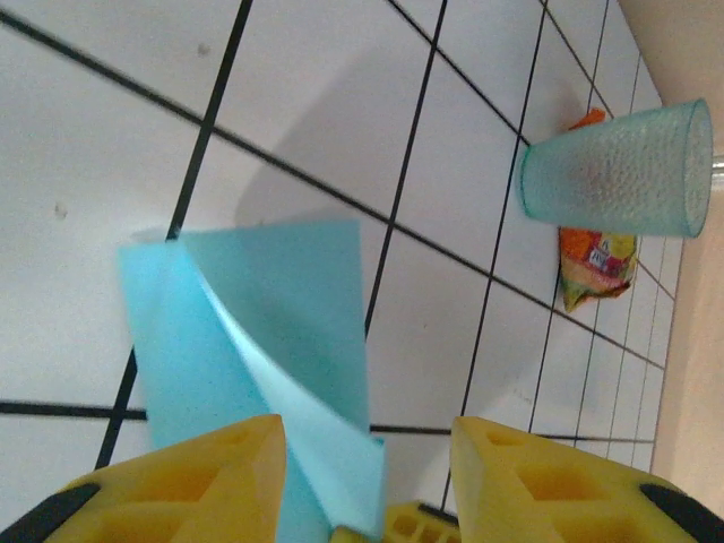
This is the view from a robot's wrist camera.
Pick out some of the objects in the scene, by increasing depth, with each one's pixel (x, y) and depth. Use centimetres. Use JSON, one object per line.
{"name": "light blue folded paper", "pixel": [227, 327], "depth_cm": 16.2}
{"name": "teal plastic cup", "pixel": [646, 172], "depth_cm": 23.9}
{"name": "orange snack packet", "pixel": [593, 264], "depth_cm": 34.8}

